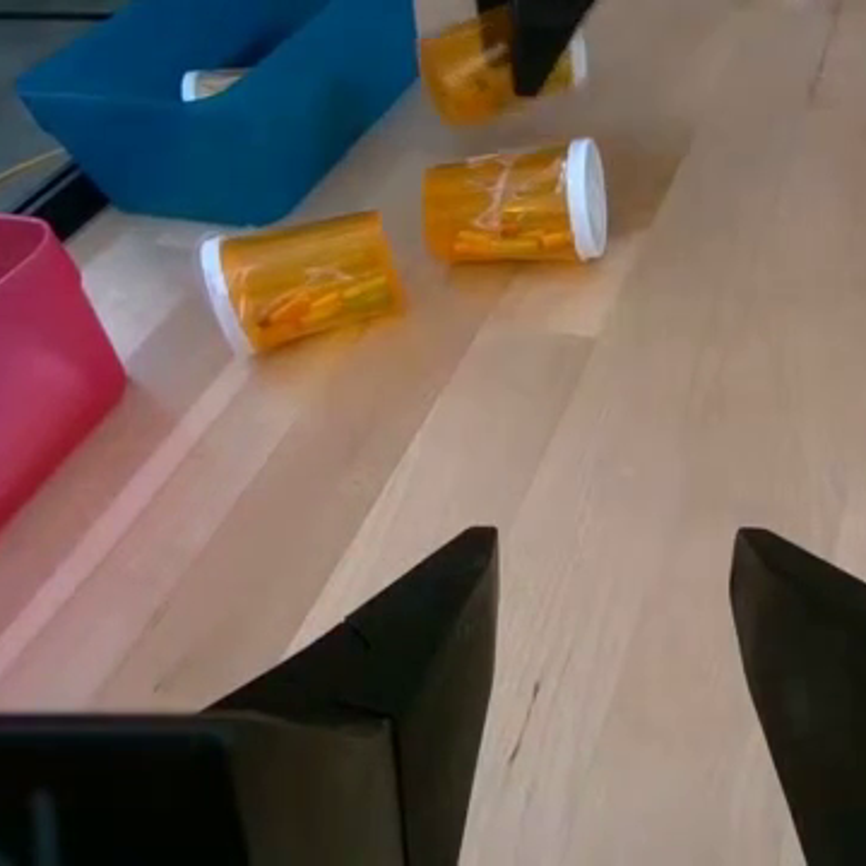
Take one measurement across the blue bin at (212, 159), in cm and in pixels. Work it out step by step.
Actual size ≈ 16.8 cm
Edge pixels: (32, 113), (383, 113)
Size in pixels = 383 - 32 = 351 px
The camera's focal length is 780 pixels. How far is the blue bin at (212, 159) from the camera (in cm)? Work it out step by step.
Distance = focal length × actual size / size in pixels = 780 × 16.8 / 351 = 37.3 cm
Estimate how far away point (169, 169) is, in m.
0.365
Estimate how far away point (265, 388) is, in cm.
30.4
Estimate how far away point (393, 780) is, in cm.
6.2
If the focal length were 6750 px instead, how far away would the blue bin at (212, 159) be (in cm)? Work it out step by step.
Distance = focal length × actual size / size in pixels = 6750 × 16.8 / 351 = 323.1 cm
